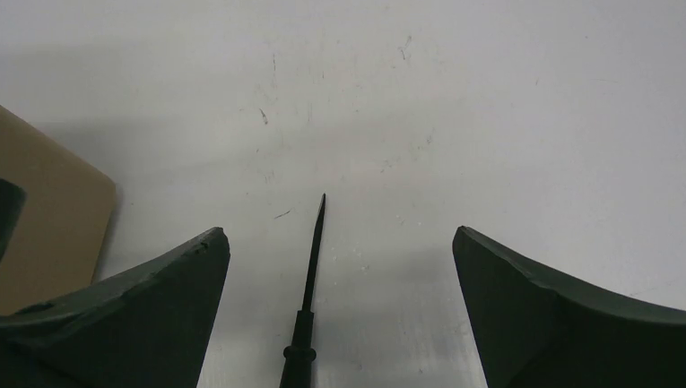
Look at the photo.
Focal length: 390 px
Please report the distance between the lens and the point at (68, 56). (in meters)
0.288 meters, roughly.
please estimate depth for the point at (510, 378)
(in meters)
I'd estimate 0.101 meters.
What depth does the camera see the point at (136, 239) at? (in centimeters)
Looks like 22.8 centimeters.
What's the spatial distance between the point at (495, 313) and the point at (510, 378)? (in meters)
I'd say 0.017 meters.
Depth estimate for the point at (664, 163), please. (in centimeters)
21.1 centimeters.
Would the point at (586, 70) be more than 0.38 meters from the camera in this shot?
no
